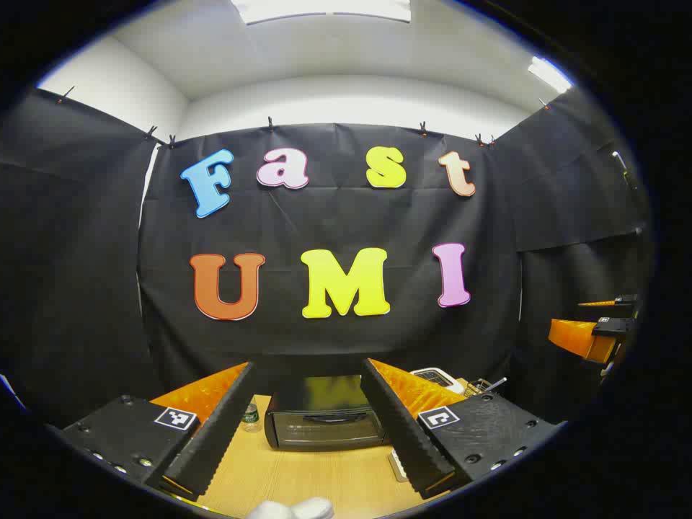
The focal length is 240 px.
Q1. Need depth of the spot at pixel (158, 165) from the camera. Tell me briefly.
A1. Around 77.3 cm.

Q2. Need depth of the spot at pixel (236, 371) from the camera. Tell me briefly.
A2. Around 11.5 cm.

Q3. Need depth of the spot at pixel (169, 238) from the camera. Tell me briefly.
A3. Around 76.1 cm.

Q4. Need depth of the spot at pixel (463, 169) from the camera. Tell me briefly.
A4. Around 104.9 cm.

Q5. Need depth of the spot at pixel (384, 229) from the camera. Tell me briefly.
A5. Around 96.2 cm.

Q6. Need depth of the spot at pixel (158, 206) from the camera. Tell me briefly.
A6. Around 75.2 cm.

